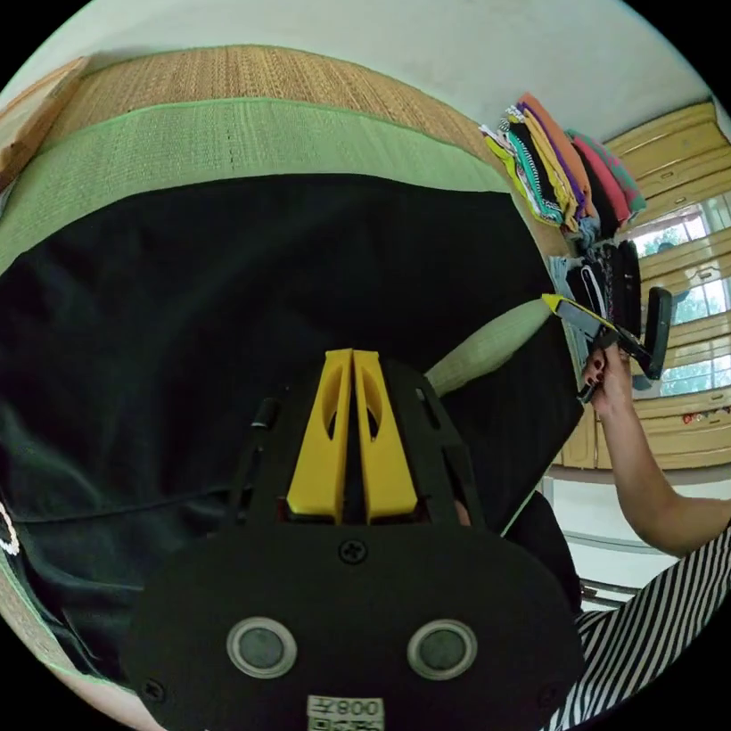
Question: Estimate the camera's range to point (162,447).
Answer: About 13.8 cm

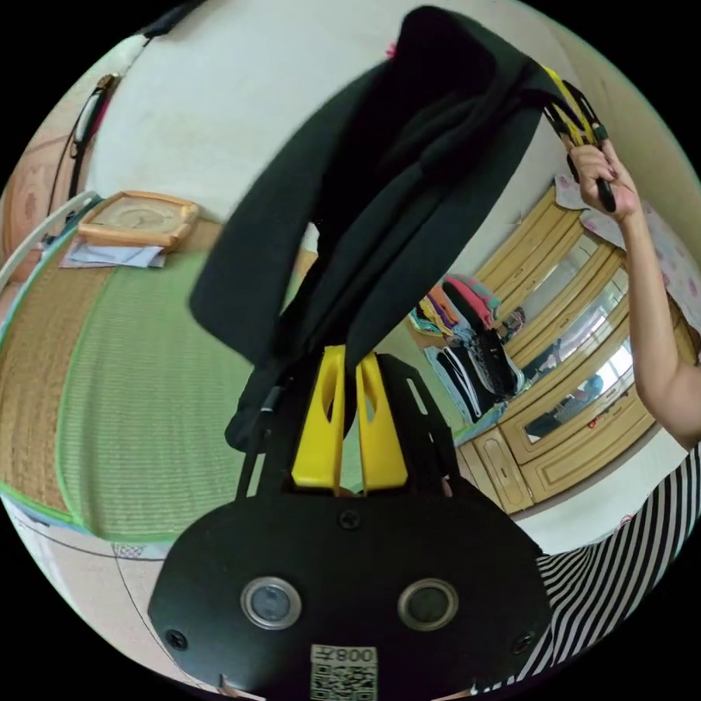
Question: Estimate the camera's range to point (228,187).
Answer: About 62.5 cm

